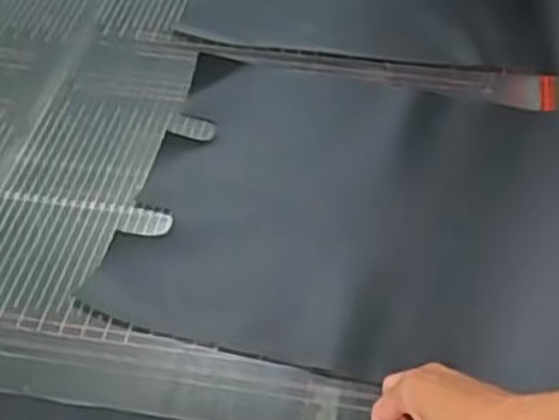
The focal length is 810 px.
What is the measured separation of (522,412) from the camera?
1.730 ft

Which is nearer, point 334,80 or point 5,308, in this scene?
point 5,308

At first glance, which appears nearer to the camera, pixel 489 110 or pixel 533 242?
pixel 533 242

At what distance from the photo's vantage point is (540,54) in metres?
1.00

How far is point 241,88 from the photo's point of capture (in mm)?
894

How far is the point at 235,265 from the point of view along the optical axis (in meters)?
0.74

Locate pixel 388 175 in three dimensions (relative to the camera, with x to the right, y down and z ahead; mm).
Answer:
(105, -33, 769)

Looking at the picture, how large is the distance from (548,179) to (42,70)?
22.19 inches

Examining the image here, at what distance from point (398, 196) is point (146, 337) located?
0.851 feet

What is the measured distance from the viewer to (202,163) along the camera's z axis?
82.2cm

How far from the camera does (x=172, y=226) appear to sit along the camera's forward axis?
78.1cm

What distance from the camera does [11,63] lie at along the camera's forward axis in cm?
93.6

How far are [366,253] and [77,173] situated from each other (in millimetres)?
311

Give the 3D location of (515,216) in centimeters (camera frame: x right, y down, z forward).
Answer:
(22.2, 0.6, 75.2)

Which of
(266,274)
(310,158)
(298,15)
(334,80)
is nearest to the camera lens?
(266,274)

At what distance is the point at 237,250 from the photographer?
0.74 metres

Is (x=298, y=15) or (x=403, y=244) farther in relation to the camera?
(x=298, y=15)

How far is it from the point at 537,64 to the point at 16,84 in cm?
62.9

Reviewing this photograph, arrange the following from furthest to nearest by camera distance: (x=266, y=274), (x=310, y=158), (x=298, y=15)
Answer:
(x=298, y=15), (x=310, y=158), (x=266, y=274)

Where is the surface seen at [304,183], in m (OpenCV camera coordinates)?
(0.025, -0.026, 0.779)

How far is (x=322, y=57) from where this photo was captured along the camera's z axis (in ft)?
2.99

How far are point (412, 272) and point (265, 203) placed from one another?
15.5cm

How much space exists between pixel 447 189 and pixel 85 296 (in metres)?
0.35
